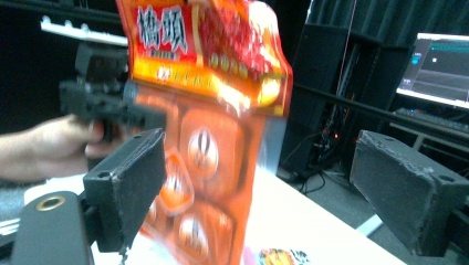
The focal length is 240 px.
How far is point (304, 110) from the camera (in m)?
1.67
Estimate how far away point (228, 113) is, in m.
0.18
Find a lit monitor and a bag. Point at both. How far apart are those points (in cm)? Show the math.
Lit monitor: pixel (441, 71), depth ≈ 132.1 cm
Bag: pixel (210, 110), depth ≈ 18.6 cm
Gap across the image ≈ 121.2 cm
Depth gap = 132.1 − 18.6 = 113.5 cm
Distance = √(gap across the image² + depth gap²) = √(121.2² + 113.5²) = 166.0 cm
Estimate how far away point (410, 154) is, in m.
0.07
